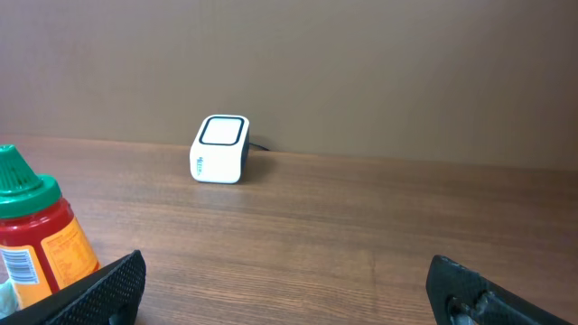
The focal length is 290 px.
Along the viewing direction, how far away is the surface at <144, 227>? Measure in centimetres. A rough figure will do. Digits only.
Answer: 40
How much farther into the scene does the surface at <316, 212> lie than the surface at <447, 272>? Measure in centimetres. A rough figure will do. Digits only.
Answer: 36
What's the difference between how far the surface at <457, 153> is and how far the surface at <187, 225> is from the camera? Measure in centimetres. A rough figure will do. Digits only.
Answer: 19
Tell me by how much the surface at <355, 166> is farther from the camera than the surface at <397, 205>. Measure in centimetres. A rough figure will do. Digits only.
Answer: 13
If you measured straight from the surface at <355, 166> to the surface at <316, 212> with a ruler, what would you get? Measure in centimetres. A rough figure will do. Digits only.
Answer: 19
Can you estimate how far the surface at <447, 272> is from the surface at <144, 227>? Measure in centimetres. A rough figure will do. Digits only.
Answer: 40
